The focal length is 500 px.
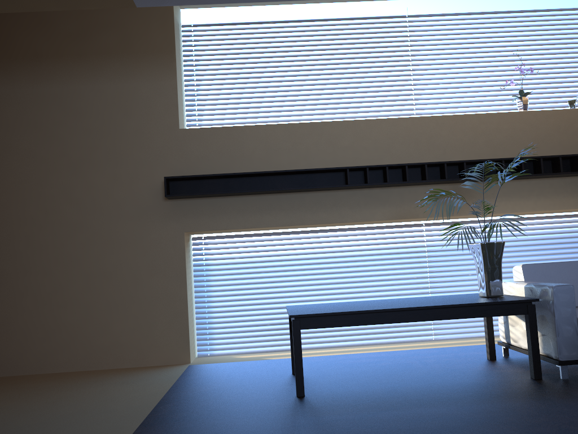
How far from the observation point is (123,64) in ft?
18.1

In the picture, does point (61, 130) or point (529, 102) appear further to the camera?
point (529, 102)

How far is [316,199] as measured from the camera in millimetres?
5489

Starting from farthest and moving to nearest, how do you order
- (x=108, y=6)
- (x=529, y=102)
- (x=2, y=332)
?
(x=529, y=102) > (x=2, y=332) > (x=108, y=6)

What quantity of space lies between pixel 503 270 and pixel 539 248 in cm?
51

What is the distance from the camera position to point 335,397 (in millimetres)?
3621

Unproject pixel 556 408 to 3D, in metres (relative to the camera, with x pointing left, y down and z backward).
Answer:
(-1.64, 1.09, -3.06)

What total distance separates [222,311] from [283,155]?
74.6 inches

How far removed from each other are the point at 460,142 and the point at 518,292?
6.59 ft

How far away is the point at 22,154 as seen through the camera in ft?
17.7

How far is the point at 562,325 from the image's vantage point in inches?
147

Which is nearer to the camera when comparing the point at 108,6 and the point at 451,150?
the point at 108,6

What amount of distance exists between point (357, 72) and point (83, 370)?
14.9 feet

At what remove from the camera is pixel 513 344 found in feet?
14.5

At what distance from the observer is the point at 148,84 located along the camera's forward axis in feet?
18.1

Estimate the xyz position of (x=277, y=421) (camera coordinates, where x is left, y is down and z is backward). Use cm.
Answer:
(7, 120, -314)

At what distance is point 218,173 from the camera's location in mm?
5470

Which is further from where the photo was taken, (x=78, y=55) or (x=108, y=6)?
(x=78, y=55)

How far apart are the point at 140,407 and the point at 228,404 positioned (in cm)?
66

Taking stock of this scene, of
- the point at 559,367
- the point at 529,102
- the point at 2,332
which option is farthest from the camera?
the point at 529,102

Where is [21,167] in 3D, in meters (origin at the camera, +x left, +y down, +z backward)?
(2.89, -0.68, -5.40)

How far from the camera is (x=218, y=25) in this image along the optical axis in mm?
5946

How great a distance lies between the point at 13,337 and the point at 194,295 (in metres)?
1.92
